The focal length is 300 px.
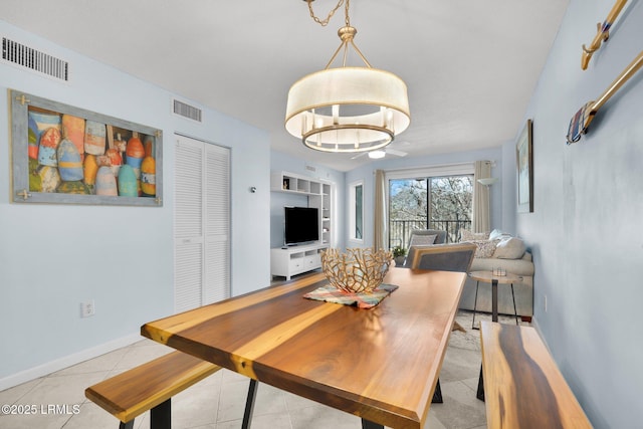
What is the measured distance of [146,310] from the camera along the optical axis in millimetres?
2822

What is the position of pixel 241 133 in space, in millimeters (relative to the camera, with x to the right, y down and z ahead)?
(-1030, -1050, 3932)

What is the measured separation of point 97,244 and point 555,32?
3.75 m

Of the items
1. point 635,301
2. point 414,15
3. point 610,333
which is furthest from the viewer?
point 414,15

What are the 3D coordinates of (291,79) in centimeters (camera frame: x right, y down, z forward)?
(-27, -124, 282)

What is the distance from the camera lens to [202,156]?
3424 mm

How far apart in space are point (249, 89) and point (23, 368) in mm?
2789

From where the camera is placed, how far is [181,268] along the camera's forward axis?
10.5ft

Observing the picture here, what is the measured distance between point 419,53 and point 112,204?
278 cm

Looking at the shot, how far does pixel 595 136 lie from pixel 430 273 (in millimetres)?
1045

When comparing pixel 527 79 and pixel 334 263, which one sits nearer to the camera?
pixel 334 263

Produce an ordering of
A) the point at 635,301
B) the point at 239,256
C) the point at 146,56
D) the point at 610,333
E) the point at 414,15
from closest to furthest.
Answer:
the point at 635,301 < the point at 610,333 < the point at 414,15 < the point at 146,56 < the point at 239,256

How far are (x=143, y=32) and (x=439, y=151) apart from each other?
513cm

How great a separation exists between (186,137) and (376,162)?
4.71 metres

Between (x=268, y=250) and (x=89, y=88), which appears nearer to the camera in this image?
(x=89, y=88)

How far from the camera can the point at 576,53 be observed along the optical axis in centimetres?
170

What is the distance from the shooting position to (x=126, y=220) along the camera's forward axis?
2662 millimetres

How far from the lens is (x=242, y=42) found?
2230 millimetres

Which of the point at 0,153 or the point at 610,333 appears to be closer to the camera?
the point at 610,333

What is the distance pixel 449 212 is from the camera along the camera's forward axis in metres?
6.45

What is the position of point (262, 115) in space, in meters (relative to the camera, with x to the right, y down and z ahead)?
(-0.71, -1.21, 3.69)

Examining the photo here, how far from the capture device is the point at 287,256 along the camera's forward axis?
17.2 ft

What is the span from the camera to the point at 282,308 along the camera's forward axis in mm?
1172
